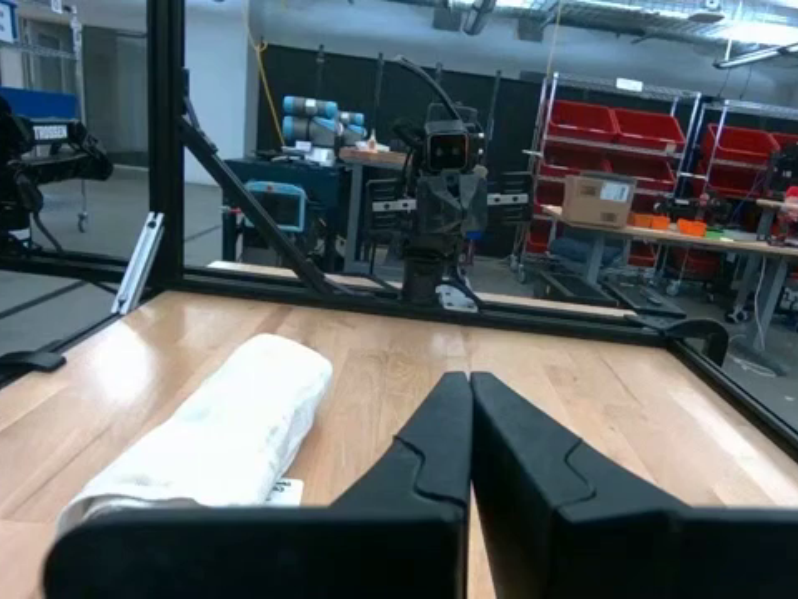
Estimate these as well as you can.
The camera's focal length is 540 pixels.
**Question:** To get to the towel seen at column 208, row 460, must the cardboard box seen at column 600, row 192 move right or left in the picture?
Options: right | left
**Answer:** left

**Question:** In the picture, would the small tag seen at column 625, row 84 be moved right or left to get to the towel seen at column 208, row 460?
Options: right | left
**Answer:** left

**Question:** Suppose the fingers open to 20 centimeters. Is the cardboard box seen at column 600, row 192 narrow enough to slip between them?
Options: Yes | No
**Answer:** No

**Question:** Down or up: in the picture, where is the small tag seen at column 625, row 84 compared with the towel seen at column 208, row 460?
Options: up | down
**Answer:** up

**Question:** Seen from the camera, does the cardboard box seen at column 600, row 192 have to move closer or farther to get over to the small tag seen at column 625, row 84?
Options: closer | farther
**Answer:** farther

